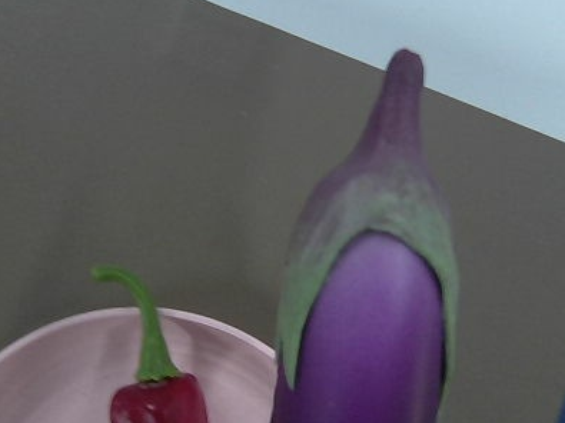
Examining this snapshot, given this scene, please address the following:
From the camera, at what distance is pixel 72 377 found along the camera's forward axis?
0.299 metres

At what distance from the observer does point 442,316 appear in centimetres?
12.7

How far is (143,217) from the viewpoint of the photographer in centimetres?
31.4

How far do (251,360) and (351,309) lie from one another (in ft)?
0.580

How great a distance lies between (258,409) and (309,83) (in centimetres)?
15.2

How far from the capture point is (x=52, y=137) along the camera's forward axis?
321mm

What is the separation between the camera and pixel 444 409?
298 mm

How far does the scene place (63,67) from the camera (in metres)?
0.325

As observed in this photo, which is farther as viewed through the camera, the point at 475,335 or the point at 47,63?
the point at 47,63

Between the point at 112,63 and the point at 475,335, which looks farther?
the point at 112,63

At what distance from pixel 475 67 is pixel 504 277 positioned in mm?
153

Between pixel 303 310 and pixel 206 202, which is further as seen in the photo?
pixel 206 202

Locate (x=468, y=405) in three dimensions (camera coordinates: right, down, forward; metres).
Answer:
(0.083, 0.087, 0.297)

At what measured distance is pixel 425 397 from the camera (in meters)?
0.118

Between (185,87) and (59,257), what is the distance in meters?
0.100

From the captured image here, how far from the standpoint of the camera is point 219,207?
1.025ft

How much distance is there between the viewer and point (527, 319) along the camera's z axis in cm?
30.0

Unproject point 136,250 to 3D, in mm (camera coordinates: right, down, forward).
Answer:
(-68, 18, 312)

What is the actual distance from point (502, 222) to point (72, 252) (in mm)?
201

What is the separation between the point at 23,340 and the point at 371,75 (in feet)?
0.644

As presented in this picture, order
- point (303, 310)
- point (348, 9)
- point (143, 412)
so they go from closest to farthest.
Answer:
point (303, 310) → point (143, 412) → point (348, 9)

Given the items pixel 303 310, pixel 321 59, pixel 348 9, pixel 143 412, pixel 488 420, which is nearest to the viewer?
pixel 303 310

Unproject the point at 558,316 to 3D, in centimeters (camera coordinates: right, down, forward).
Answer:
(12.5, 4.8, 30.0)
